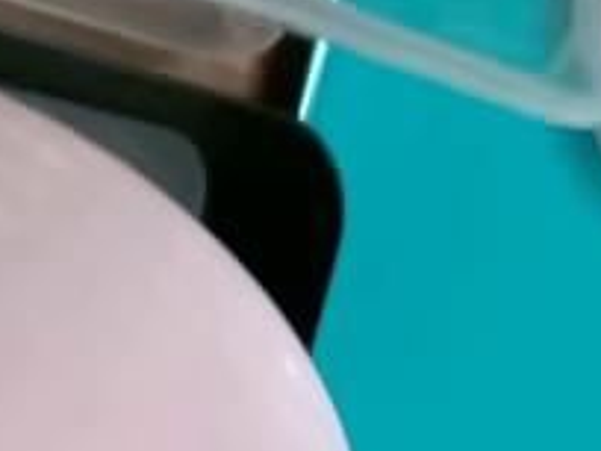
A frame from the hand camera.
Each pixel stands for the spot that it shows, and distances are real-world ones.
pixel <60, 28> distance from pixel <83, 278>:
0.139 meters
farther one between pixel <83, 278> and pixel <381, 399>:
pixel <381, 399>
pixel <525, 72> or pixel <181, 81> farther away:
pixel <181, 81>
additional distance pixel <531, 178> beyond pixel <458, 66>:
0.170 meters
straight-line distance pixel <525, 72> to pixel <531, 178>:
0.163 meters
range to pixel <60, 28>:
0.206 meters
